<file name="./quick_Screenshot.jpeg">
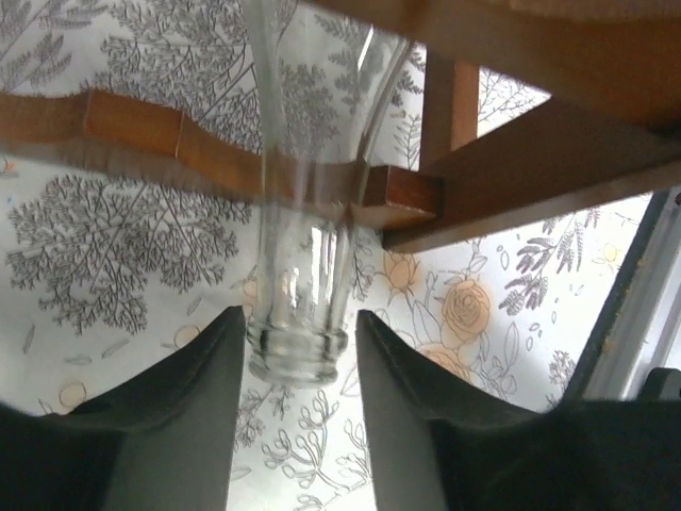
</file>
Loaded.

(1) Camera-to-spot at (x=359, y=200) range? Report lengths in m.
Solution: The camera is 0.175 meters from the spot at (x=359, y=200).
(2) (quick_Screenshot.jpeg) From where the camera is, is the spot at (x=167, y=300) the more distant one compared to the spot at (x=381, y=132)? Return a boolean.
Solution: False
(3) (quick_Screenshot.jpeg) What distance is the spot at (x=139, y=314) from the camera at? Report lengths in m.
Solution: Somewhere near 0.162 meters.
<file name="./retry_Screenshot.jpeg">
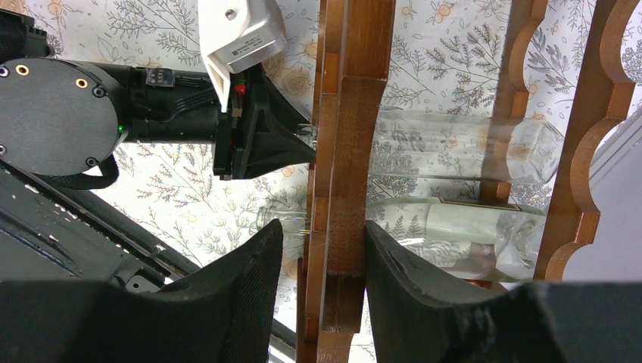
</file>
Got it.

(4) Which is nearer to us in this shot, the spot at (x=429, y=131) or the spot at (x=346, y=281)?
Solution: the spot at (x=346, y=281)
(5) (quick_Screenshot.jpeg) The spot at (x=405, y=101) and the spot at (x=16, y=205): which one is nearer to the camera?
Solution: Should be the spot at (x=16, y=205).
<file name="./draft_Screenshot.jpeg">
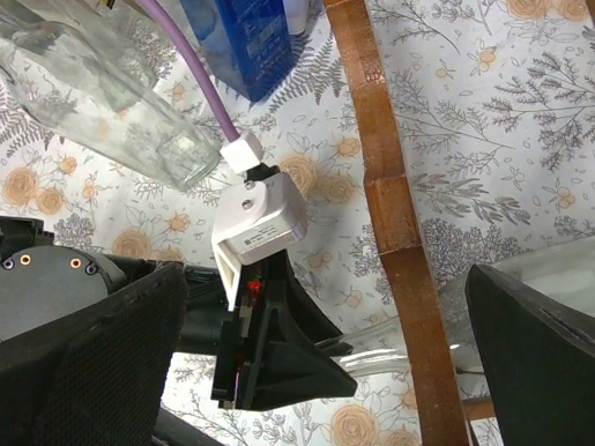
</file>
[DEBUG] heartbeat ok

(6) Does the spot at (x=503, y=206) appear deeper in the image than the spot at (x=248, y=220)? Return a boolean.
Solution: True
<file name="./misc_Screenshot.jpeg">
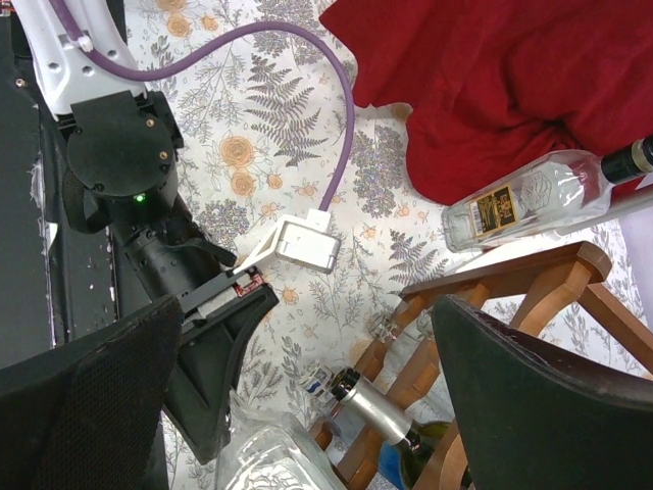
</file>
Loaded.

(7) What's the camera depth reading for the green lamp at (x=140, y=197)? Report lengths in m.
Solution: Depth: 0.250 meters.
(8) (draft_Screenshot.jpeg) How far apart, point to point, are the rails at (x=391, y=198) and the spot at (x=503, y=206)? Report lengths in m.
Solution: 0.275 meters or so.
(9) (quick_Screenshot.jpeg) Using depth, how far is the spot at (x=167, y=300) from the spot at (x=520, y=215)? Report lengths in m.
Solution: About 0.126 meters.
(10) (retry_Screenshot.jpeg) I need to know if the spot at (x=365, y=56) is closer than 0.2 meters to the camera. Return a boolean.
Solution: True
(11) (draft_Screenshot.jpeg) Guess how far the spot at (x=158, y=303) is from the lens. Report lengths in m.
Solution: Its depth is about 0.130 meters.
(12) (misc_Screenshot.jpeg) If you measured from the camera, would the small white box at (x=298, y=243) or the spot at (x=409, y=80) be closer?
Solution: Should be the small white box at (x=298, y=243).
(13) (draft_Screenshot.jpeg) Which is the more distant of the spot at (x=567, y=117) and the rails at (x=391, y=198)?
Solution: That would be the spot at (x=567, y=117).
